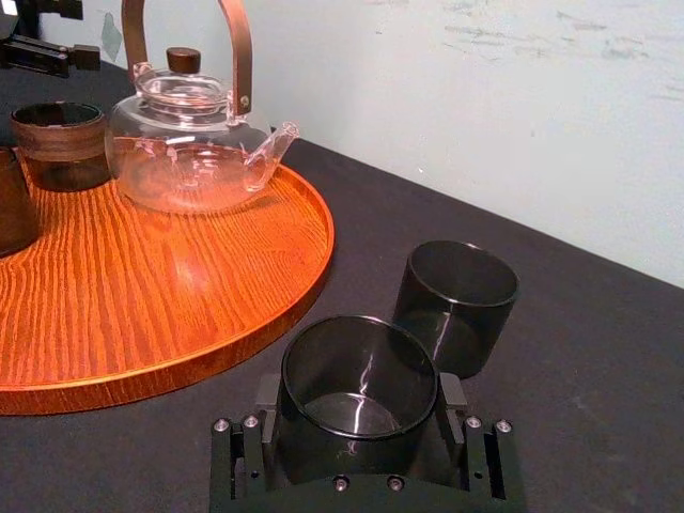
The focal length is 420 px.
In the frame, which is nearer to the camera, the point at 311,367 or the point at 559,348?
the point at 311,367

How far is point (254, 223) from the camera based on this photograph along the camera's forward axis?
0.36 metres

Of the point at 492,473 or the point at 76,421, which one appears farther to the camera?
the point at 76,421

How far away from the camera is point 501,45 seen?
1.263 ft

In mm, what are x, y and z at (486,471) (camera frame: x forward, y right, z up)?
(141, 48, -71)

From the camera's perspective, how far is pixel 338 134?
540 millimetres

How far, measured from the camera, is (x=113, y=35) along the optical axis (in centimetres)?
76.1

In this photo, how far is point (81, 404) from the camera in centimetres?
20.1

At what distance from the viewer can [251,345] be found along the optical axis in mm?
241

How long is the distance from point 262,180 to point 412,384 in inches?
9.11

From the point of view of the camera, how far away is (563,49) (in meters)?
0.36

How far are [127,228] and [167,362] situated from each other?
0.560 feet

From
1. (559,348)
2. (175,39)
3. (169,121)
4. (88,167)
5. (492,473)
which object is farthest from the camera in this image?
(175,39)

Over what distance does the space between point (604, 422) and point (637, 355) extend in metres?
0.08

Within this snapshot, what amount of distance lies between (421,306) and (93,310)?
7.81 inches

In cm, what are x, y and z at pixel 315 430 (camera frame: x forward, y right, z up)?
(15.8, -1.1, -6.3)

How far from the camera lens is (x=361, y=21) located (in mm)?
457
